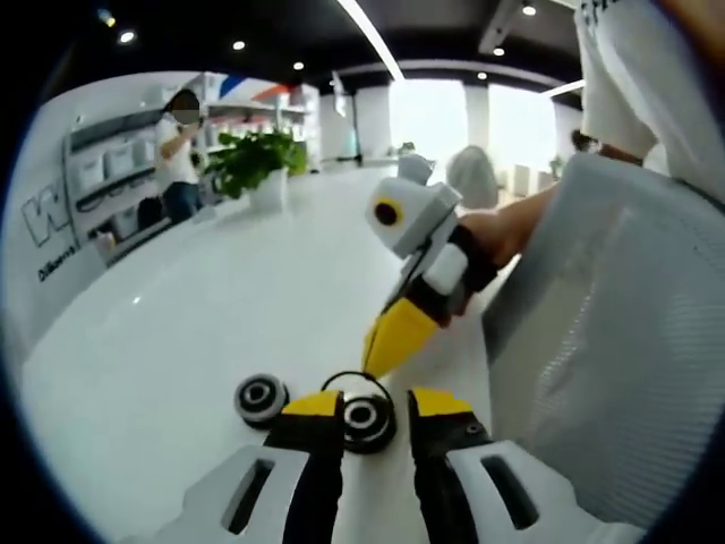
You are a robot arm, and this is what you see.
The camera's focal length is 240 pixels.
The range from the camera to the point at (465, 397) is 0.15 metres.
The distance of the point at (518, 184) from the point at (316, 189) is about 4.66 metres.
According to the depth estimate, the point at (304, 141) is 3.63 metres from the camera.
